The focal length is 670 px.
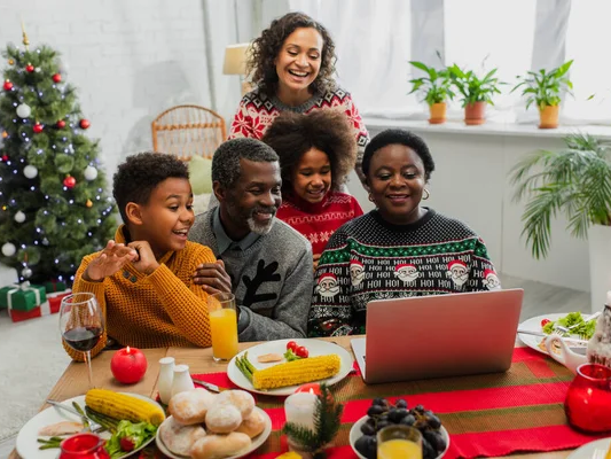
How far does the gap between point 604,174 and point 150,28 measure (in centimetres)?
337

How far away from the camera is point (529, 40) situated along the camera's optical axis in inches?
153

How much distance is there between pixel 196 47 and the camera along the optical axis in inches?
207

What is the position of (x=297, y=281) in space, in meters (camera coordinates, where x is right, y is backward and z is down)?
(-0.02, -1.87, 0.14)

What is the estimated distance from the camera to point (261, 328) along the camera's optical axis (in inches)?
67.0

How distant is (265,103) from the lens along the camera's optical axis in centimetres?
267

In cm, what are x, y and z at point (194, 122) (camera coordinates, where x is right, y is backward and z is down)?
(-85, -512, -82)

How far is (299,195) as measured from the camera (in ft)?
7.22

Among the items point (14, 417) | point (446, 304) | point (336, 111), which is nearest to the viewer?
point (446, 304)

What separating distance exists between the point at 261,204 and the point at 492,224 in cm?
259

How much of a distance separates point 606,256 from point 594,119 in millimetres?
896

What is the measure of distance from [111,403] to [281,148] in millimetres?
1098

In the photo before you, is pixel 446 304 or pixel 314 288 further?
pixel 314 288

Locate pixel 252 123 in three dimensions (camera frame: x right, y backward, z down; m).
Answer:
(-0.21, -2.65, -0.42)

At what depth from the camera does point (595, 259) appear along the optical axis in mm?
3295

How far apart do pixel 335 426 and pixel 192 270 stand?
0.75 m

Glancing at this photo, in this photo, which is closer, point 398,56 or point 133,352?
point 133,352

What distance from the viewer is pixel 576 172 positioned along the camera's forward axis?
3.17 meters

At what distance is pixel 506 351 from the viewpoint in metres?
1.35

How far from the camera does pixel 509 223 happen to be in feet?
13.1

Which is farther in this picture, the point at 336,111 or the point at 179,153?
the point at 179,153

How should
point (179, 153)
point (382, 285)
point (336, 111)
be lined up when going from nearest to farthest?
point (382, 285), point (336, 111), point (179, 153)

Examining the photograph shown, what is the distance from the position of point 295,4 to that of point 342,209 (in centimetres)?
315
